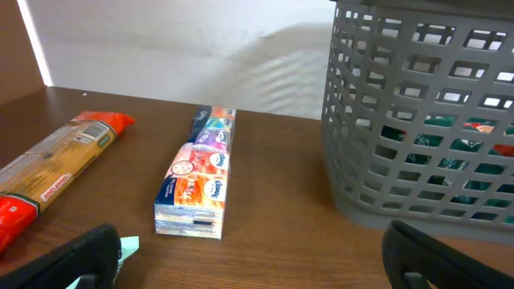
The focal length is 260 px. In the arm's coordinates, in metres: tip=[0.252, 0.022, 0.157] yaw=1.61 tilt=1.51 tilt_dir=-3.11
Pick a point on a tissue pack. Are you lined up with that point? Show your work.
Tissue pack: pixel (201, 181)
Going straight down, the gripper lands: below the picture
Offset right in the picture ~ -0.050 m
Offset up in the picture ~ 0.174 m
Picture right, in the arm's axes = (cos(yaw), sin(yaw)) = (cos(1.61), sin(1.61)) = (-0.039, 0.999)
Picture up, in the arm's axes = (-sin(yaw), cos(yaw)) = (-0.999, -0.039)
Move = offset right * picture right + offset up * picture up = -0.050 * (-0.039, 0.999) + 0.174 * (-0.999, -0.039) = (-0.172, -0.057) m
New position = tip + move = (0.252, 0.022) + (-0.172, -0.057) = (0.080, -0.035) m
Distance to move = sqrt((-0.172)**2 + (-0.057)**2) = 0.181 m
Lined up (within 0.02 m)? 0.181 >= 0.02, so no
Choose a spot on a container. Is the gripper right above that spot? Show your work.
Container: pixel (418, 136)
Going straight down, the gripper lands: below the picture
Offset right in the picture ~ 0.161 m
Offset up in the picture ~ 0.158 m
Picture right, in the arm's axes = (cos(yaw), sin(yaw)) = (cos(1.61), sin(1.61)) = (-0.039, 0.999)
Picture up, in the arm's axes = (-sin(yaw), cos(yaw)) = (-0.999, -0.039)
Move = offset right * picture right + offset up * picture up = 0.161 * (-0.039, 0.999) + 0.158 * (-0.999, -0.039) = (-0.164, 0.155) m
New position = tip + move = (0.252, 0.022) + (-0.164, 0.155) = (0.088, 0.177) m
Distance to move = sqrt((-0.164)**2 + 0.155**2) = 0.226 m
Lined up (within 0.02 m)? 0.226 >= 0.02, so no
